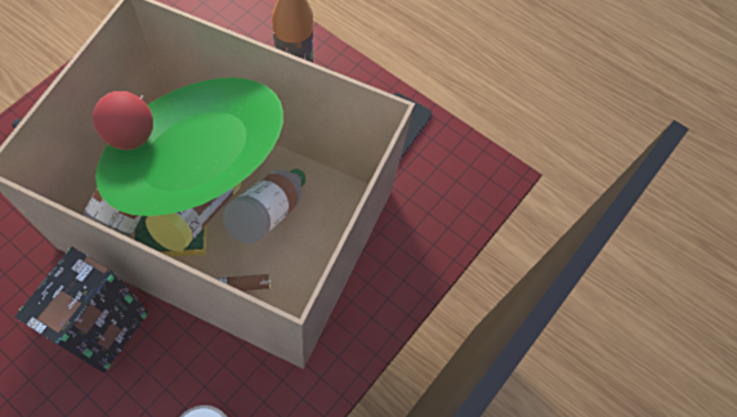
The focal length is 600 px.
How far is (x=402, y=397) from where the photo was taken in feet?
4.87

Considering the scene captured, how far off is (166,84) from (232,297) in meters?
0.45

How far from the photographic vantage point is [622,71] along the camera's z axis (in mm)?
2005

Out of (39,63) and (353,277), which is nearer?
(353,277)

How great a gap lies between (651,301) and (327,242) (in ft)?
3.75

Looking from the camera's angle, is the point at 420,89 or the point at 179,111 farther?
the point at 420,89

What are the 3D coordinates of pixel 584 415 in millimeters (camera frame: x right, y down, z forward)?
(528, 510, 1508)

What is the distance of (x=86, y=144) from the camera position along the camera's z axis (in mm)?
802

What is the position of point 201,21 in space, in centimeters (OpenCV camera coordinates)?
(-21.1, -23.6, 75.7)

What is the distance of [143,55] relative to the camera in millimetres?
854

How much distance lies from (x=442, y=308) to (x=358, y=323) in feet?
2.64

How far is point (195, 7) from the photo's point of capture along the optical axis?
1.05m

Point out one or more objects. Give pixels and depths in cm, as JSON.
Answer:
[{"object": "box", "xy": [84, 309], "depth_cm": 63.6}, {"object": "bottle", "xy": [293, 12], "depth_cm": 84.7}, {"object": "battery", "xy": [248, 282], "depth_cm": 81.3}]

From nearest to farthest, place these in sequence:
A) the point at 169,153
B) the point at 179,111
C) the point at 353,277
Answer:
the point at 169,153, the point at 179,111, the point at 353,277

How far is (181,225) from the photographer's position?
75.1cm

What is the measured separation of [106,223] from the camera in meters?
0.74

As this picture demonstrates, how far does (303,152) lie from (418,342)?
2.599 feet

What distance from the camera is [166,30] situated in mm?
801
